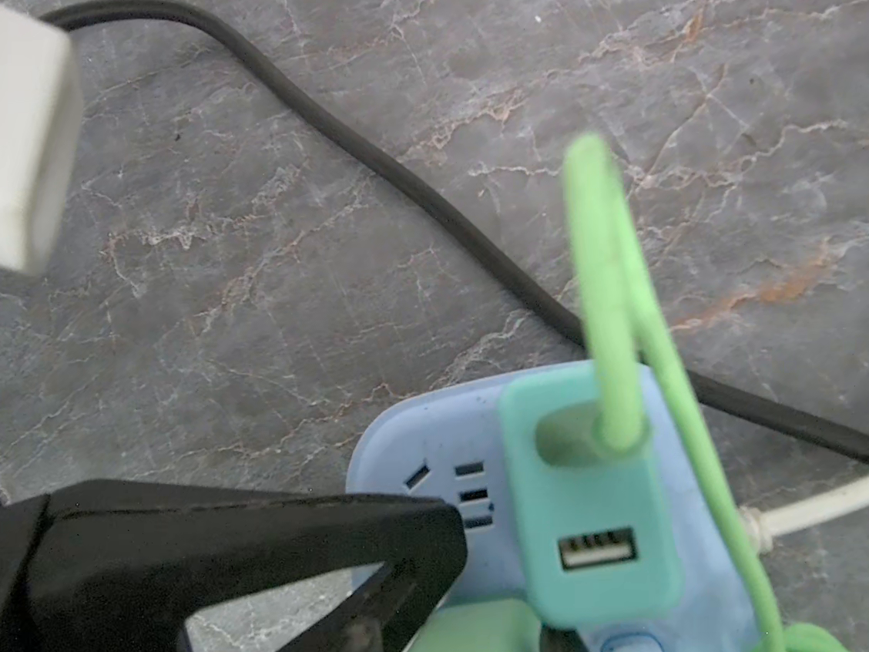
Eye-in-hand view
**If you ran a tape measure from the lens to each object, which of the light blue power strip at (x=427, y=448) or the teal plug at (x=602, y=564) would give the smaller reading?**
The teal plug.

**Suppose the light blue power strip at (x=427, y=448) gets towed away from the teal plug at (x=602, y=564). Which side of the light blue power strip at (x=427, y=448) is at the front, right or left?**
Left.

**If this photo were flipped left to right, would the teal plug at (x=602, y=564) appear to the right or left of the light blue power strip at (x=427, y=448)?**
Left.

